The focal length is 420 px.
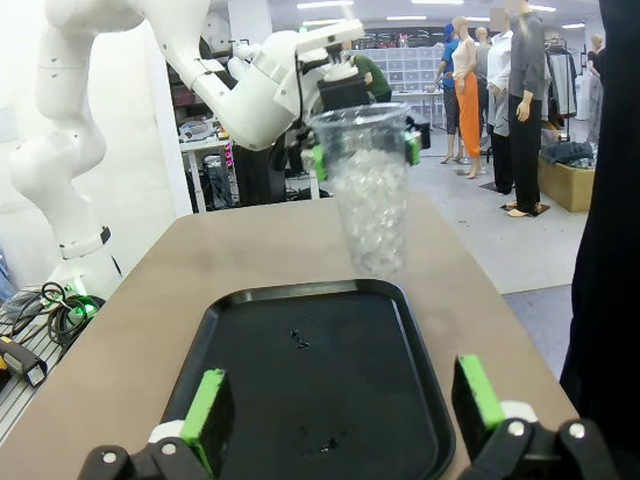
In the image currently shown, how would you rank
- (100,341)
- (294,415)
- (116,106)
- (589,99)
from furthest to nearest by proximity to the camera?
(589,99) > (116,106) > (100,341) > (294,415)

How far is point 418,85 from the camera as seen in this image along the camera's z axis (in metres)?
5.60

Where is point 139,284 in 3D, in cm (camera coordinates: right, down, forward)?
(-30.6, 7.5, 67.2)

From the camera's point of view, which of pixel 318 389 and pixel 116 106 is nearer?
pixel 318 389

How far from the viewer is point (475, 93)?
4.08 m

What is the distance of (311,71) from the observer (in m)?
0.44

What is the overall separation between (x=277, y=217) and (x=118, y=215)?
1.35 meters

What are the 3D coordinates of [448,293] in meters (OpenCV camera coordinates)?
(0.166, 0.069, 0.529)

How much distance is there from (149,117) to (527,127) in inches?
105.82

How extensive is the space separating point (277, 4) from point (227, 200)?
335.9 cm

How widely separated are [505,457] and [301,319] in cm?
43.3

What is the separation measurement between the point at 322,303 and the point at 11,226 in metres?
2.30

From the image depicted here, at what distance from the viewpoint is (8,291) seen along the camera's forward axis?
6.542 ft

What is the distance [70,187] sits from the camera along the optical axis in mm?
737

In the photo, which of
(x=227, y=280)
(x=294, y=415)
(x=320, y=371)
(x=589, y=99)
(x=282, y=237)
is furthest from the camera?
(x=589, y=99)

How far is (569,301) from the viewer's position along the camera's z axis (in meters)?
2.02

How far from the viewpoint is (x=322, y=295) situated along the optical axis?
21.72 inches

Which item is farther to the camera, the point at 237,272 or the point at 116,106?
the point at 116,106

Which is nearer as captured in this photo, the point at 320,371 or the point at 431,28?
the point at 320,371

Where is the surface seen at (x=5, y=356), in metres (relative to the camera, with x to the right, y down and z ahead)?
(-0.590, 0.221, 0.622)

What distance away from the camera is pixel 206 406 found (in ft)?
0.39

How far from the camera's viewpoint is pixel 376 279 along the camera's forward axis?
536 mm

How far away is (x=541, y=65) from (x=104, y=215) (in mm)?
2989
